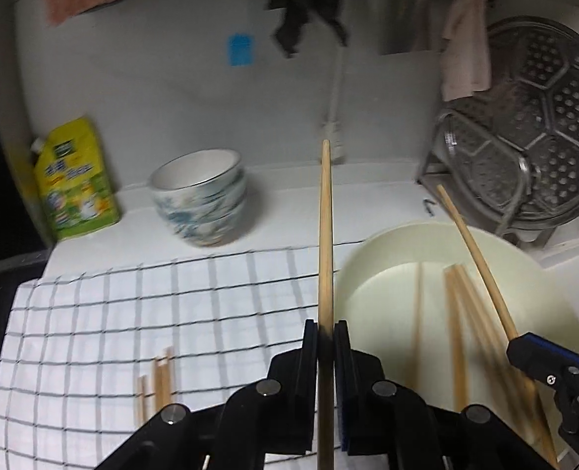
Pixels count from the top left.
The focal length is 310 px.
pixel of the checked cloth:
102,316
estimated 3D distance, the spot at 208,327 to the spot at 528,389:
35.4 centimetres
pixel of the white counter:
375,198
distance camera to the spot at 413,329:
28.2 centimetres
